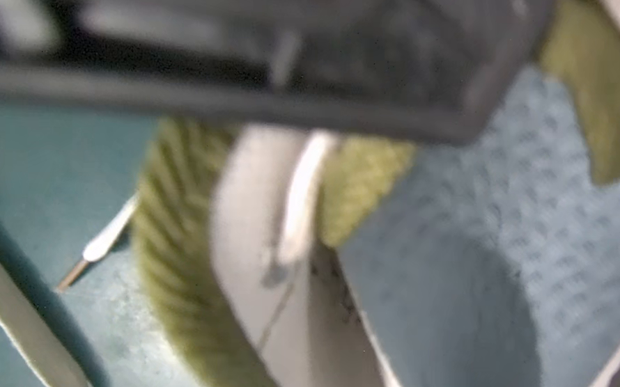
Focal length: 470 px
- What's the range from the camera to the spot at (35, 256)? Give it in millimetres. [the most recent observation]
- Maybe 196 mm.
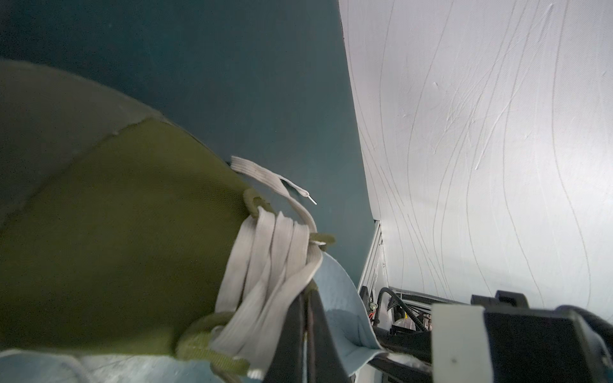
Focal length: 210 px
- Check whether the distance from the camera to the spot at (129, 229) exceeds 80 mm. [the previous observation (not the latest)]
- Yes
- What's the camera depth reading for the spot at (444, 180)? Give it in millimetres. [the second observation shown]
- It's roughly 503 mm from the lens.
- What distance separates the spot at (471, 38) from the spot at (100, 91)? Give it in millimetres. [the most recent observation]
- Estimated: 523 mm.
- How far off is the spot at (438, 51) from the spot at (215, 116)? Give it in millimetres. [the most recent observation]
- approx 447 mm
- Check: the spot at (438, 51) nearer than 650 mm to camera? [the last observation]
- Yes
